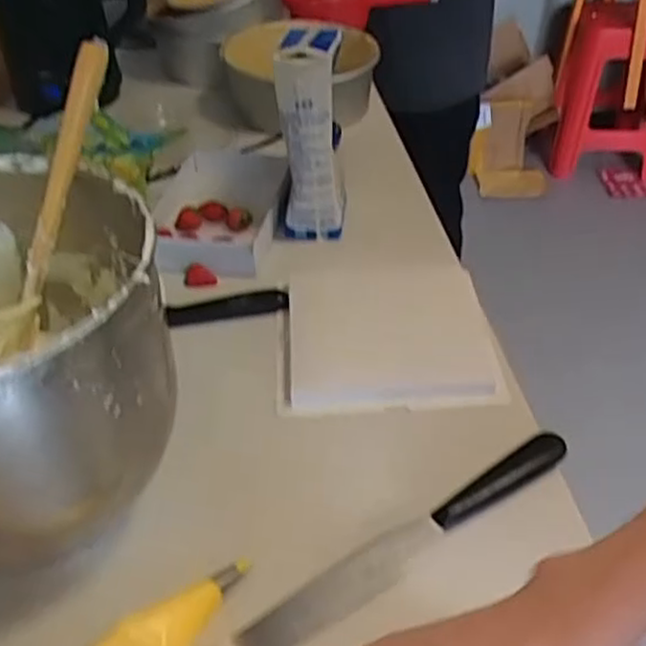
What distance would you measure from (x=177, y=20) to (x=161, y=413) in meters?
0.755

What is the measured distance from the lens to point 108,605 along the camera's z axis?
528 millimetres

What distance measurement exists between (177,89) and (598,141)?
1920 mm

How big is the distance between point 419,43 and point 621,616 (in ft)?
4.085

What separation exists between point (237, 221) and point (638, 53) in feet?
7.102

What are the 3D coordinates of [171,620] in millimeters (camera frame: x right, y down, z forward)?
(-90, 179, 446)

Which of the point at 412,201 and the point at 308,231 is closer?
the point at 308,231

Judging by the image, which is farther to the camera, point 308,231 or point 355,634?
point 308,231

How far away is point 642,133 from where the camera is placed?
2611mm

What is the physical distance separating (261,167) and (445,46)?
684 mm

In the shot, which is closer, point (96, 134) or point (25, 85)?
point (96, 134)

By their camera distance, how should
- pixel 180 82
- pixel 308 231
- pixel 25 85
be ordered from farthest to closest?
pixel 180 82 > pixel 25 85 > pixel 308 231

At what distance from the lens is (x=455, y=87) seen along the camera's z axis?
1518mm

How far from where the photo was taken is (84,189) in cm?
49.0

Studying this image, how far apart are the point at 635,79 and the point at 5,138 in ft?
7.418

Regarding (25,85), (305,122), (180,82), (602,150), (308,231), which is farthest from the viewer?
(602,150)

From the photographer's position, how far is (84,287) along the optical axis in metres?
0.548

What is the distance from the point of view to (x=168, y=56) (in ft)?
3.686

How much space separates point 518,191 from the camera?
8.400 ft

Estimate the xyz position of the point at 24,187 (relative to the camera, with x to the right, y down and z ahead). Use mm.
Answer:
(-195, -89, 502)

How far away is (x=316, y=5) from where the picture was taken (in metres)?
1.169

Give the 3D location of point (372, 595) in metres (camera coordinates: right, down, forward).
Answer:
(0.033, 0.180, 0.481)

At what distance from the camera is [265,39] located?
41.98 inches
